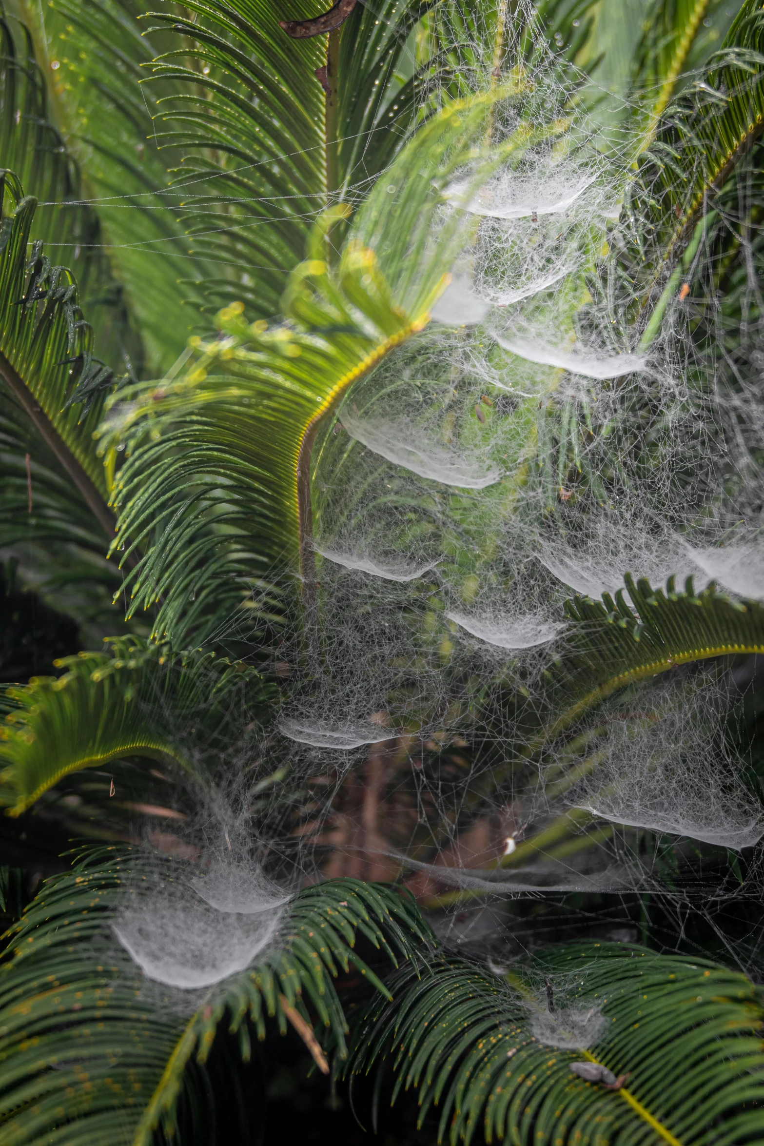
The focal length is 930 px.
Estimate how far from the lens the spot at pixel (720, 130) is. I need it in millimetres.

roughly 820 mm

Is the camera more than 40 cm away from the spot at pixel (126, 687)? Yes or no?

yes

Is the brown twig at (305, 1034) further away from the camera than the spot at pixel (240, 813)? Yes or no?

no

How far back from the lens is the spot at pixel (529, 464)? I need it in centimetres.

roughly 90.4 cm

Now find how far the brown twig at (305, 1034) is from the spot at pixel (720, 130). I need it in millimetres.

roughly 805 mm

